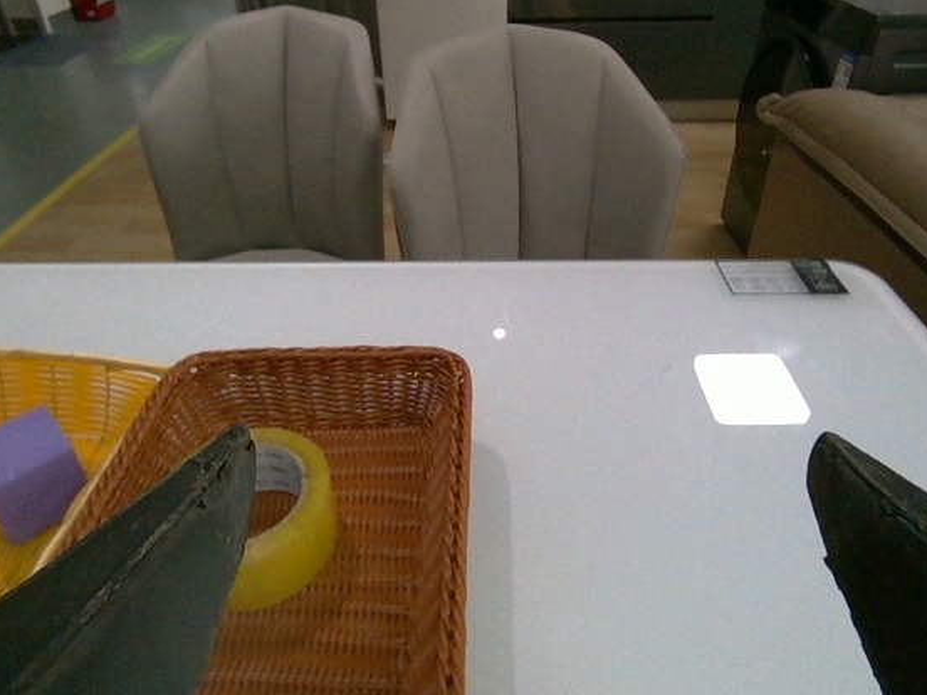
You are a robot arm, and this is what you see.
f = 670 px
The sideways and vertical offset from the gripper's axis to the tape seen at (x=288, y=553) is 12.5 cm left and 26.9 cm down.
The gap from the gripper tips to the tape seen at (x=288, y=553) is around 35.7 cm.
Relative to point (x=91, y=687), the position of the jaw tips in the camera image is higher.
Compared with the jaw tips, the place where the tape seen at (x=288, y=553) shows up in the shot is lower.
